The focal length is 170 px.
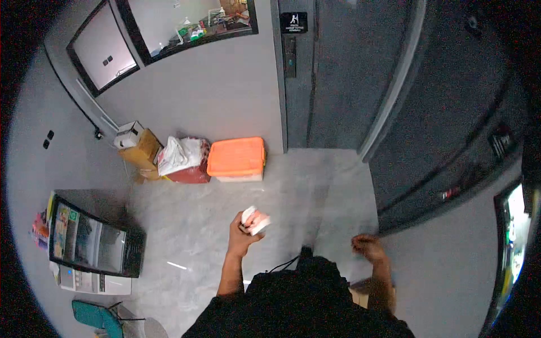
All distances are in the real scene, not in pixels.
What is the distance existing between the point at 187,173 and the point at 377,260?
1.490m

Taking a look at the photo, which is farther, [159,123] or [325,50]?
[159,123]

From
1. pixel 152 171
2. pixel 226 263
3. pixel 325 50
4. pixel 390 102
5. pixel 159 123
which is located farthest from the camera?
pixel 152 171

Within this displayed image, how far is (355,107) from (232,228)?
4.109 ft

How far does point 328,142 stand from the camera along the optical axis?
1.603 m

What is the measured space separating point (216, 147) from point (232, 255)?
1.240 m

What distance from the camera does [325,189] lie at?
4.897 feet

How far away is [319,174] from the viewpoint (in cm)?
156.8

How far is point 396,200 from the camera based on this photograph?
82.8cm

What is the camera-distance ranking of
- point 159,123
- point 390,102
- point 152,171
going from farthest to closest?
point 152,171, point 159,123, point 390,102

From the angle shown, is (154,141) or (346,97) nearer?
(346,97)

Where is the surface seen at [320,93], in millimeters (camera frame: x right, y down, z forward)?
(364, -593, 1124)

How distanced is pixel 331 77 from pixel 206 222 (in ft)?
5.455

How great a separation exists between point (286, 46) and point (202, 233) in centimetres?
177.3

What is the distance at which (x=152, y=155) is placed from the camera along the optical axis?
146.7cm

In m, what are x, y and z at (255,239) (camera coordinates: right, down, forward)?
(-0.041, 0.173, 0.442)

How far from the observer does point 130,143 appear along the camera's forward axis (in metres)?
1.268

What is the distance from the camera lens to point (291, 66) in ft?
3.031

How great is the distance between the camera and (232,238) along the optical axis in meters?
0.441

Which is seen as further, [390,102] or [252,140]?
[252,140]

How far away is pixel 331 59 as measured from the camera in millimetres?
874

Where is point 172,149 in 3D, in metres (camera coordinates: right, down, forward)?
(-0.857, -0.219, 1.323)

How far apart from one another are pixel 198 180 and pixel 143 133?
29.53 inches
